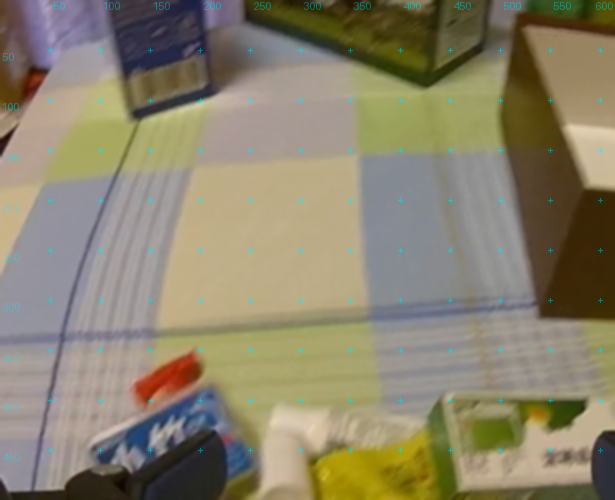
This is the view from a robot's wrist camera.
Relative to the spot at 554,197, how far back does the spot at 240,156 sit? About 16.8 cm further away.
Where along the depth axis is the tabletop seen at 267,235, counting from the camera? The camera is 45.5 cm from the tabletop seen at 267,235.
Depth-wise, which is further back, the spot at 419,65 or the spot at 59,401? The farther one is the spot at 419,65.
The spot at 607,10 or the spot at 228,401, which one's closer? The spot at 228,401 is closer to the camera.
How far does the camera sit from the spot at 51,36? 151.7 cm, roughly.
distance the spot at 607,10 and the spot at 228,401 Just about 52.2 cm.
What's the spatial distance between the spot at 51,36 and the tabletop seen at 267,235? It's about 141.8 cm.
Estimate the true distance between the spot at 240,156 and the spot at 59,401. My estimate is 26.4 cm.
